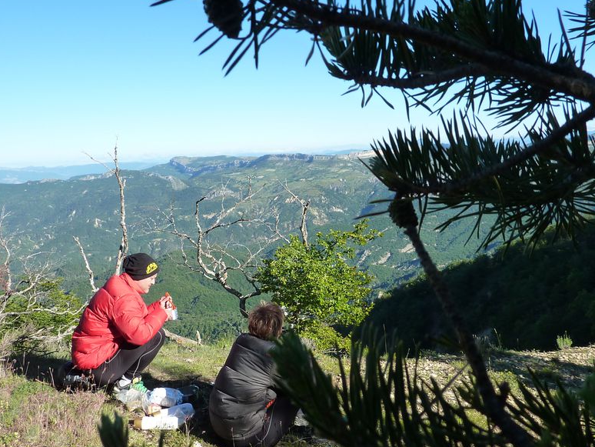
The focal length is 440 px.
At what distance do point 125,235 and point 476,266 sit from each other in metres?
39.2

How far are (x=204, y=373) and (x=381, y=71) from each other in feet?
20.5

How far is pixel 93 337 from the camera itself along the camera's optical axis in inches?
183

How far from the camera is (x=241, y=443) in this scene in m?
4.08

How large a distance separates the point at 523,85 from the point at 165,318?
437 centimetres

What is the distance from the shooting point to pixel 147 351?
495cm

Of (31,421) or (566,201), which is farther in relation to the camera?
(31,421)

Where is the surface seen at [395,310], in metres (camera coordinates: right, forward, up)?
(10.70, 47.05, -9.49)

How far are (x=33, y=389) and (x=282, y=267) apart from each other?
7.62 m

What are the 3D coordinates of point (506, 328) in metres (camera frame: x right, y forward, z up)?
(14.72, 30.04, -7.35)

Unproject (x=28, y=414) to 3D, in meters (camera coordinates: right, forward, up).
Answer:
(-2.60, 4.27, -1.85)

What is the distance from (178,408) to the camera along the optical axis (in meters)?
4.47

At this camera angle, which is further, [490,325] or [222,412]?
[490,325]

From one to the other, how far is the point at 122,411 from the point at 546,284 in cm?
3355

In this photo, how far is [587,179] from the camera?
1.12m

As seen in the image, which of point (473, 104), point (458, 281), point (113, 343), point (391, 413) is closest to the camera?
point (391, 413)

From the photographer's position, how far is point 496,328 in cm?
3057

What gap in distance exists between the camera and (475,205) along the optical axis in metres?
1.16

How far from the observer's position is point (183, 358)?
8176mm

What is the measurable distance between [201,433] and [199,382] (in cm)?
171

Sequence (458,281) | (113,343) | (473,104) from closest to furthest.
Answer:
1. (473,104)
2. (113,343)
3. (458,281)

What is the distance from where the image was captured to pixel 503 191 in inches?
42.9

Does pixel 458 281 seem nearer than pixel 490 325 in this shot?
No
